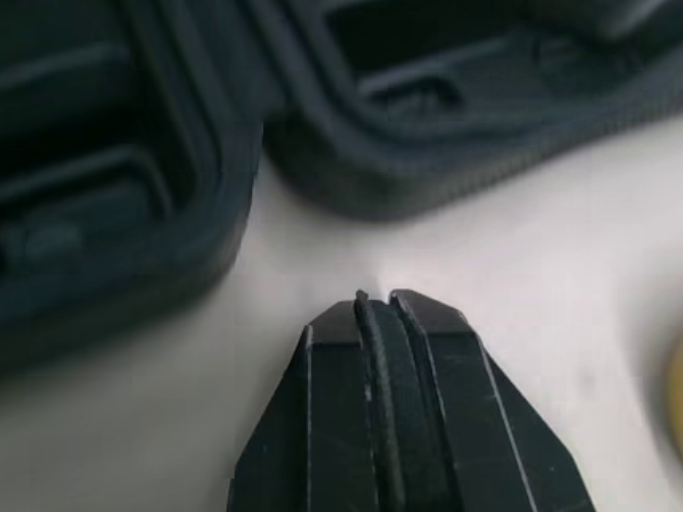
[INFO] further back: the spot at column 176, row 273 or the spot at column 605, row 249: the spot at column 605, row 249
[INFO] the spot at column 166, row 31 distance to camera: 0.090 meters
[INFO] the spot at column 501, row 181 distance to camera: 0.109 meters
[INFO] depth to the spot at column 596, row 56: 0.108 meters
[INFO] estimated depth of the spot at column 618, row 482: 0.098 meters
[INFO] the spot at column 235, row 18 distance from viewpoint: 0.089 meters
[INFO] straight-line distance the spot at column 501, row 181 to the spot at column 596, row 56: 0.027 meters
